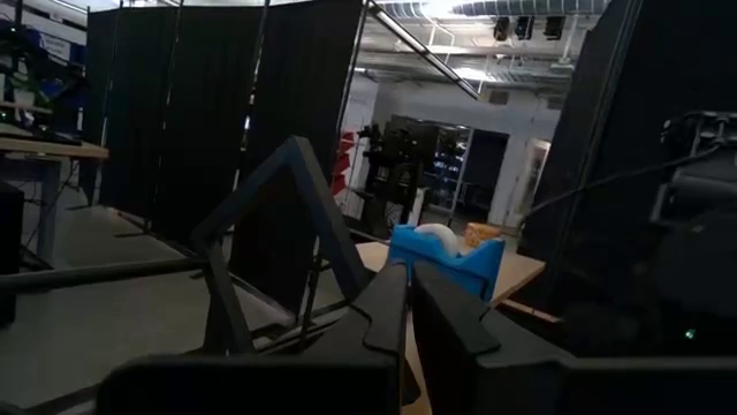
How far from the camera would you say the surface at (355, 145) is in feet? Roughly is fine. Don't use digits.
Eleven feet.
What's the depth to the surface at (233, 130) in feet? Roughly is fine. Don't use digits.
Seven feet.
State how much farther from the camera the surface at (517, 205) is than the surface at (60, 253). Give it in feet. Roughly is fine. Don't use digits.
Five feet.
